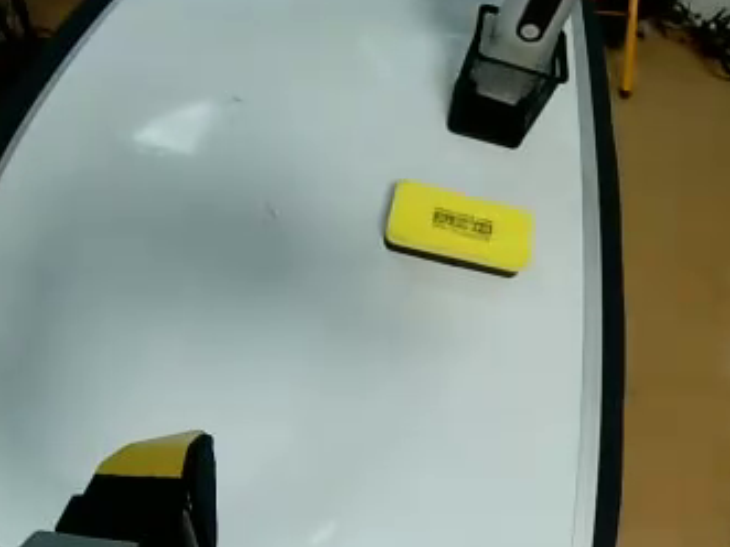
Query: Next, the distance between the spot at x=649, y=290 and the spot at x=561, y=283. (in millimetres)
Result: Around 1116 millimetres.
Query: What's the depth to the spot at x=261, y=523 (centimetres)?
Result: About 27.6 centimetres.
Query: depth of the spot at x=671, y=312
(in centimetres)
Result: About 120.3 centimetres.
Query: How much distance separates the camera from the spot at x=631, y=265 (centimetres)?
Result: Roughly 125.1 centimetres.
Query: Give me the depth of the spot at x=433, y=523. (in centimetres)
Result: 28.2 centimetres.
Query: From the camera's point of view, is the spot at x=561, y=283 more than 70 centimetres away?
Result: no
